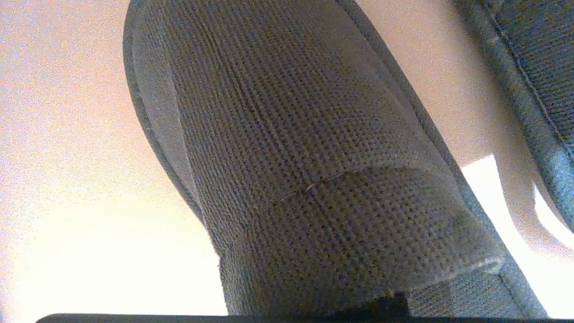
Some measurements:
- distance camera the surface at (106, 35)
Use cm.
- Approx. 14.8 centimeters.
